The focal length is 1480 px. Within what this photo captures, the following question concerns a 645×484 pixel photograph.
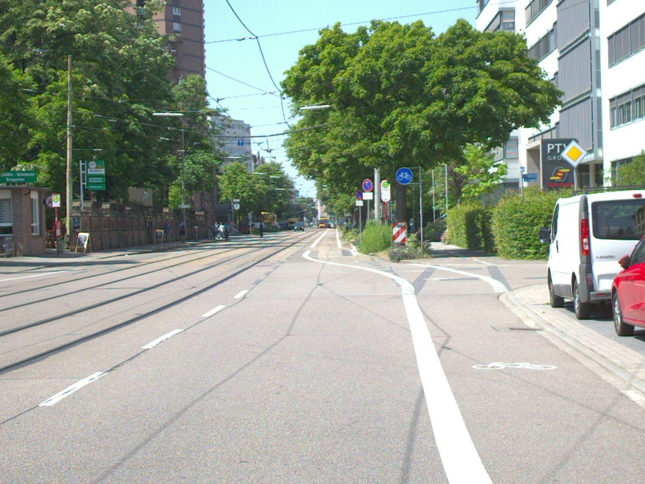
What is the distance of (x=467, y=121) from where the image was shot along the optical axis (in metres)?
53.7

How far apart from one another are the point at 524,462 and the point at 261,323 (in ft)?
42.8

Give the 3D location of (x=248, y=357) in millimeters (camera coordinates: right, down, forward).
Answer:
(-857, 1330, 17293)

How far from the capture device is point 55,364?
651 inches

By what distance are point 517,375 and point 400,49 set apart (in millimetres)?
39933

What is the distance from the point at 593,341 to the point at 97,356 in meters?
6.44

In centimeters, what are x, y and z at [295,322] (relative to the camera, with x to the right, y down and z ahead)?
(-41, 123, 2282)

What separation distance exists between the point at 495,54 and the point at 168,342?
124ft

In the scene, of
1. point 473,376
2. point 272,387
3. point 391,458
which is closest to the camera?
point 391,458

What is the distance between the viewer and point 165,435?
425 inches

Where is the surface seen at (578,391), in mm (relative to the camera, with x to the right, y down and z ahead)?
(2371, 1375, 13675)

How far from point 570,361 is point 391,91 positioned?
3817cm

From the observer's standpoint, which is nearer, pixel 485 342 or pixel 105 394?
pixel 105 394

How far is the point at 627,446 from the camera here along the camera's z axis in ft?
34.0

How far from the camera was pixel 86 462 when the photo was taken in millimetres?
9537

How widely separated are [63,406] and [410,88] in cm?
4301

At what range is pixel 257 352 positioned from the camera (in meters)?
17.9

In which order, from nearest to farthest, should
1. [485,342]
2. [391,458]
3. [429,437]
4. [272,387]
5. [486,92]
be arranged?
[391,458] < [429,437] < [272,387] < [485,342] < [486,92]

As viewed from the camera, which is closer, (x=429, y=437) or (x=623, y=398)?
(x=429, y=437)

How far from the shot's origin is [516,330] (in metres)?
21.4

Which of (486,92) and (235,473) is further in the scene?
(486,92)

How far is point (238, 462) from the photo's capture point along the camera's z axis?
31.5 ft

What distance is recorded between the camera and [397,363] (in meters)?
16.4
